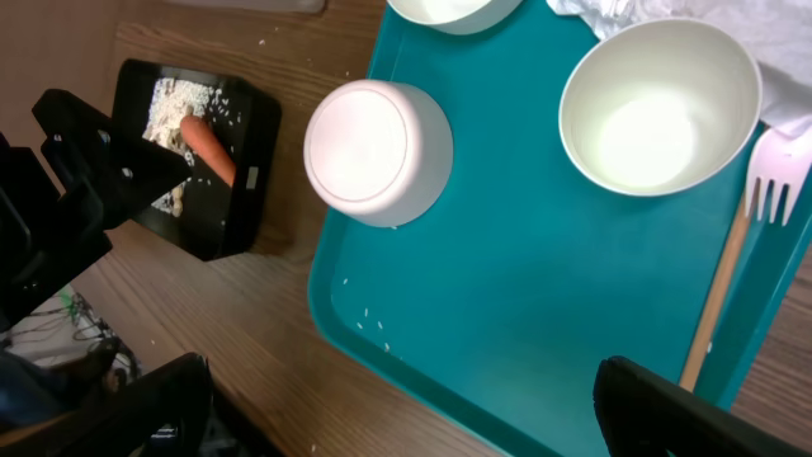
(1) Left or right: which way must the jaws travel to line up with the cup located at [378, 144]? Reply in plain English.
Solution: Measured against the claw, the cup located at [378, 144] lies left.
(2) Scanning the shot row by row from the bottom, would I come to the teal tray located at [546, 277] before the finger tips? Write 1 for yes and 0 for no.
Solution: 0.
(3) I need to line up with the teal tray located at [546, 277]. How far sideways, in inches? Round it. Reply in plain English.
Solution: Lining my fingers up with the teal tray located at [546, 277] takes a sideways move of 4 in right.
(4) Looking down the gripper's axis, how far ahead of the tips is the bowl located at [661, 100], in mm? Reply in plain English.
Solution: The forward distance from the fingertips along the gripper's pointing direction to the bowl located at [661, 100] is 165 mm.
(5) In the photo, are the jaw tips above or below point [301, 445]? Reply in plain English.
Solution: In the photo, the jaw tips are above point [301, 445].
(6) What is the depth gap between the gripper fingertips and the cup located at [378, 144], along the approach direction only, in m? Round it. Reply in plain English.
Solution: The forward distance from the fingertips along the gripper's pointing direction to the cup located at [378, 144] is 0.21 m.
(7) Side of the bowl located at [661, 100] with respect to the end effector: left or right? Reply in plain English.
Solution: Relative to the end effector, the bowl located at [661, 100] falls on the right.
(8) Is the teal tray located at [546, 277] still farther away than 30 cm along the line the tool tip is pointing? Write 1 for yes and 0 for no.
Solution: 0
